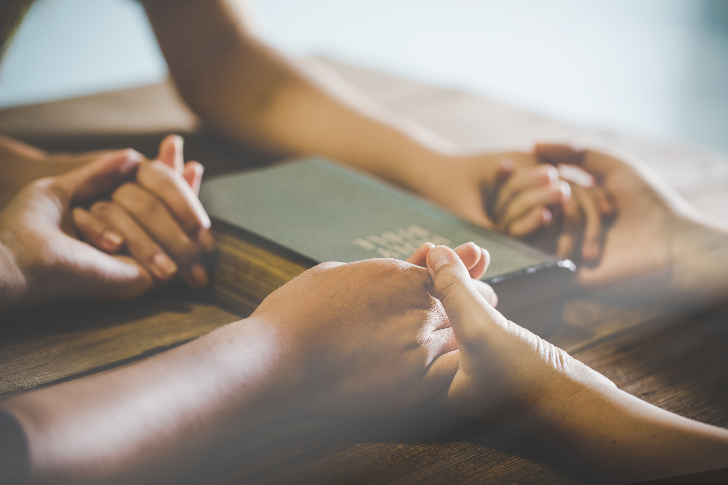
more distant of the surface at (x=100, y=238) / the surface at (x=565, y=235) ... the surface at (x=565, y=235)
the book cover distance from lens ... 439 millimetres
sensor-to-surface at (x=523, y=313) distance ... 405 millimetres
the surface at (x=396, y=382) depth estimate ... 333 millimetres
